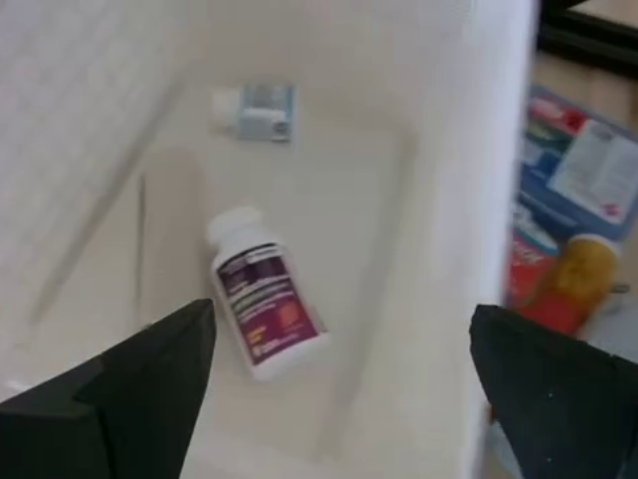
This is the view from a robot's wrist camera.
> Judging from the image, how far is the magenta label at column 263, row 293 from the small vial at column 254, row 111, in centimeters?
21.2 centimeters.
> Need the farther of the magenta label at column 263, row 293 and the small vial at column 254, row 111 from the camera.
The small vial.
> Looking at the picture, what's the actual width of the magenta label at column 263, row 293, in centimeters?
4.7 centimeters.
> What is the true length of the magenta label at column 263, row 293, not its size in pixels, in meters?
0.076 meters.
